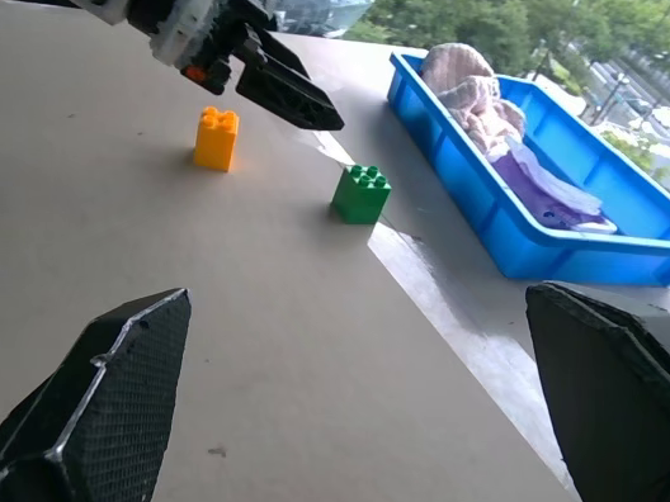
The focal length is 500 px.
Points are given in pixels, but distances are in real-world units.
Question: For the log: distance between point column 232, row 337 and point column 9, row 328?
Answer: 11.5 centimeters

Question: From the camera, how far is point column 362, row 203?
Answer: 41.2 centimeters

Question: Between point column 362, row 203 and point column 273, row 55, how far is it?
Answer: 13.5 centimeters

